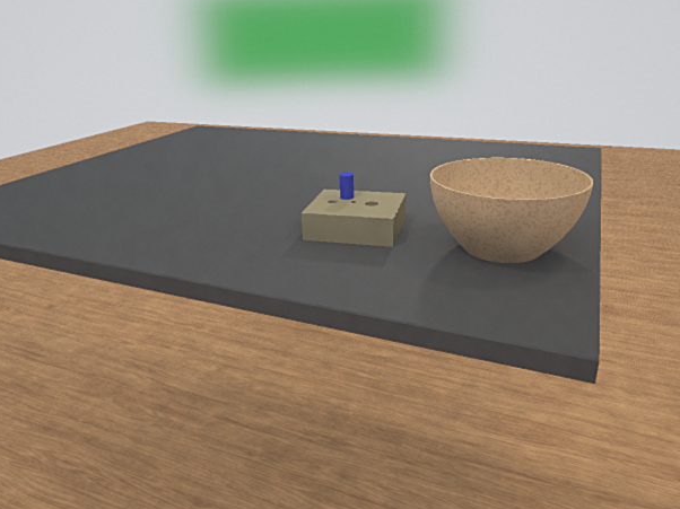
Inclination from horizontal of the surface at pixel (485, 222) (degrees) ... 72
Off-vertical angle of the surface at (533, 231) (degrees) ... 23
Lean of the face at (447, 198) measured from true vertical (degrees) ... 7
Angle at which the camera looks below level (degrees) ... 23
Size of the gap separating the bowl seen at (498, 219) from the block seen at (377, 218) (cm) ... 6.0
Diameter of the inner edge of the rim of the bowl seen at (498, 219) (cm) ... 20.7
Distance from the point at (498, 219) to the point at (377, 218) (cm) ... 18.6
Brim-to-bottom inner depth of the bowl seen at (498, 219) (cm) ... 10.5
